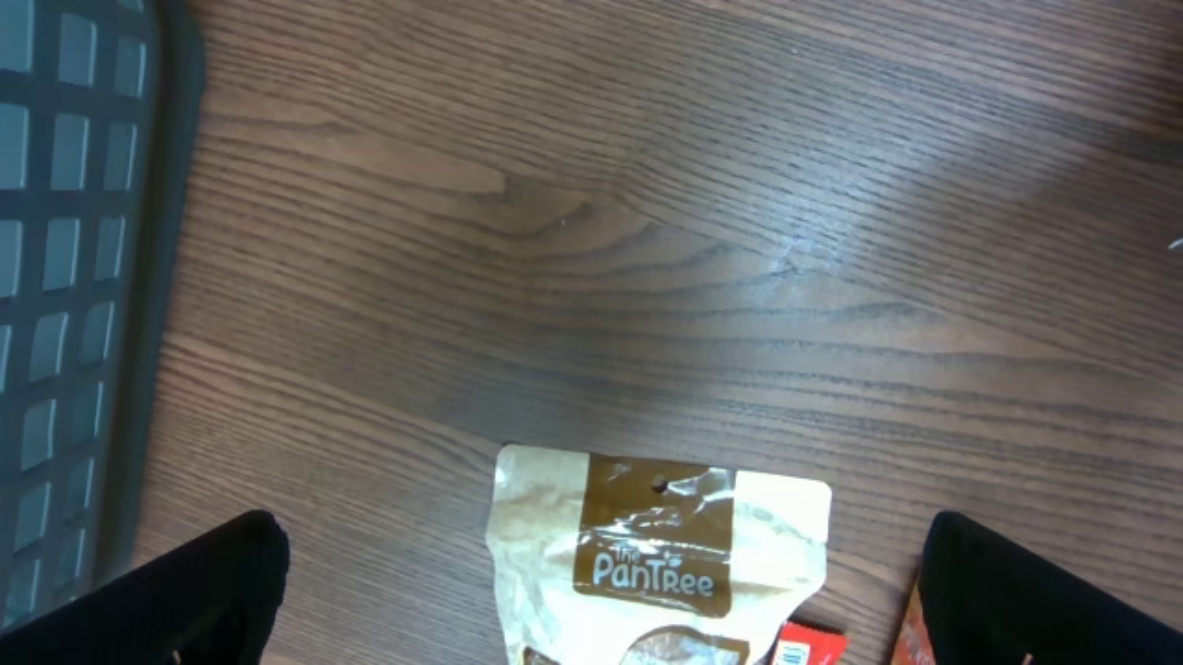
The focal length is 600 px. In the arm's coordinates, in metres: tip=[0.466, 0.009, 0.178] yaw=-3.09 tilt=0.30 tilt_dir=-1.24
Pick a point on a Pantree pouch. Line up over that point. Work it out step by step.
Pantree pouch: pixel (658, 555)
Spot straight below the gripper: (628, 342)
Gap right in the picture ≈ 0.016 m
Gap up in the picture ≈ -0.093 m
Picture right, in the arm's axes = (cos(yaw), sin(yaw)) = (cos(-3.09), sin(-3.09)) = (-0.999, -0.052)
Picture up, in the arm's axes = (-sin(yaw), cos(yaw)) = (0.052, -0.999)
Move = gap right * picture right + gap up * picture up = 0.016 * (-0.999, -0.052) + (-0.093) * (0.052, -0.999) = (-0.021, 0.092) m
Goal = tip + move = (0.466, 0.009) + (-0.021, 0.092) = (0.445, 0.101) m
Length of the move = sqrt((-0.021)^2 + 0.092^2) = 0.094 m
Lined up to begin with (within 0.02 m)? 0.094 >= 0.02, so no
